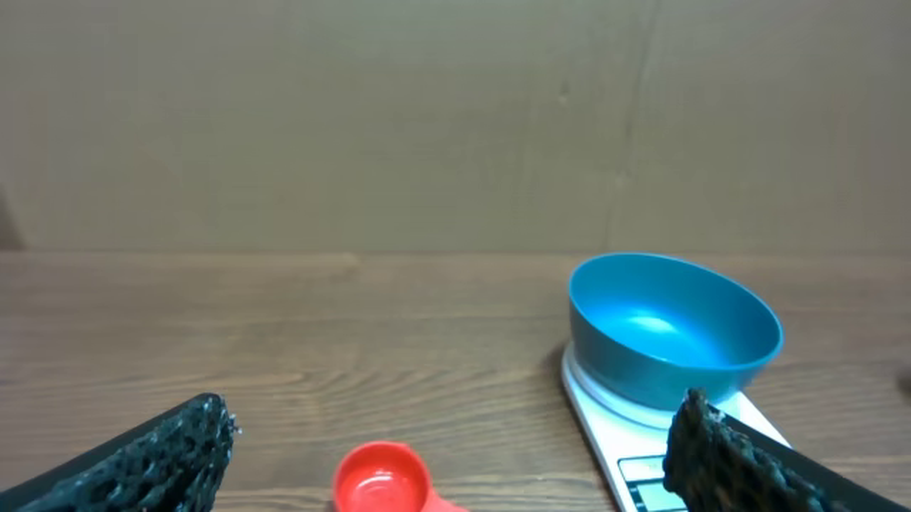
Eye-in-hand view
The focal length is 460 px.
Rotate the picture 90 degrees anticlockwise: which edge, bottom or top, is the white scale at (624, 425) now closer to? Return JSON.

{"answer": "top"}

If the robot turned its wrist camera as little as possible so that the white scale at (624, 425) just slipped out of view, would it turn right or left? Return JSON.

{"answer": "left"}

Would pushing the scoop at (380, 484) toward the gripper mean moving it leftward in the camera's view? Return JSON.

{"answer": "no"}

If a perception system reported the scoop at (380, 484)'s side relative to the gripper in the camera view with left and right swapped by a bug, which side would it report, left or right? Return JSON.

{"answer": "right"}

